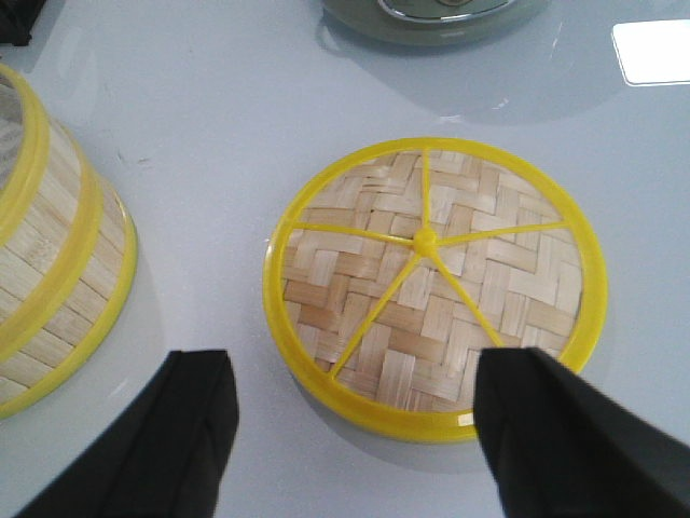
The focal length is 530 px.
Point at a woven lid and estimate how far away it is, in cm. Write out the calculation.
Pixel: (427, 253)
Endpoints: (291, 368), (568, 197)
Size in pixels = √((568 - 291)² + (368 - 197)²) = 326 px
Real size ≈ 21.9 cm
Depth = focal length × real size / size in pixels = 530 × 21.9 / 326 = 35.6 cm
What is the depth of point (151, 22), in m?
0.551
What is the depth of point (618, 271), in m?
0.356
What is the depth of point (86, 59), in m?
0.534
